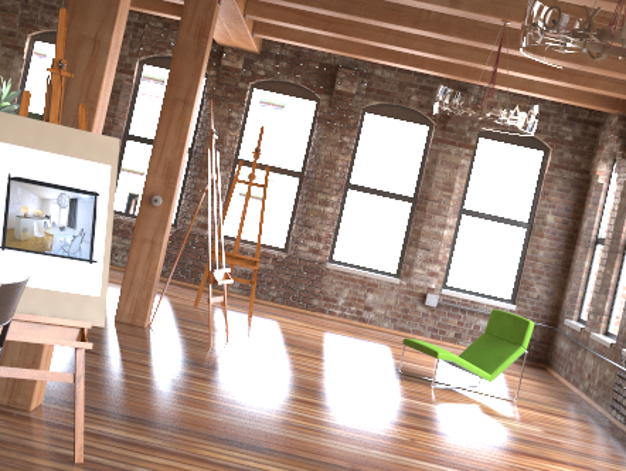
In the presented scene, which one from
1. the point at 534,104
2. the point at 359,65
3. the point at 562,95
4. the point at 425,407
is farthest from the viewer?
the point at 359,65

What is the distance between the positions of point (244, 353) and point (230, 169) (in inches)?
212

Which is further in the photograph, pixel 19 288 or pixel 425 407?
pixel 425 407

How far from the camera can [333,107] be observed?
15931 millimetres

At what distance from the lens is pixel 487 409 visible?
1115cm

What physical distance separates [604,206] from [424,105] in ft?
8.28

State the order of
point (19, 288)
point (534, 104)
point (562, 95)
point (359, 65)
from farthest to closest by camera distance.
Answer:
point (359, 65)
point (562, 95)
point (534, 104)
point (19, 288)

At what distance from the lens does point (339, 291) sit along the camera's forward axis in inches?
632

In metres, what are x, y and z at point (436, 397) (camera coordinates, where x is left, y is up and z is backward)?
(-1.08, -1.42, -11.12)

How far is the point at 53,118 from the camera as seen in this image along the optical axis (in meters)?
6.07

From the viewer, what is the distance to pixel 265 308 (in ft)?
50.8

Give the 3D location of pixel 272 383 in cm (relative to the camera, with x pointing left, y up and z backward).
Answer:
(32, -115, -978)

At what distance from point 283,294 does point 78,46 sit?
9501 millimetres

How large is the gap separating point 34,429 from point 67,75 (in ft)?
6.04

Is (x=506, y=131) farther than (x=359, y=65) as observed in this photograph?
No

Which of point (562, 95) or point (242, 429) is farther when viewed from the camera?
point (562, 95)

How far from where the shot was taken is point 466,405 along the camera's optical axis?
1110 centimetres

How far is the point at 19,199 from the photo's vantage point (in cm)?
588

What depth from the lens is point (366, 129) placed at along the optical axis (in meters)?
16.2

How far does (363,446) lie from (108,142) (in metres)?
2.94

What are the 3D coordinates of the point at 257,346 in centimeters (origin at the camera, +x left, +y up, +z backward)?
(53, -104, -1173)

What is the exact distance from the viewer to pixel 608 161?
50.7ft

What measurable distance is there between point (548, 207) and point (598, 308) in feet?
7.33
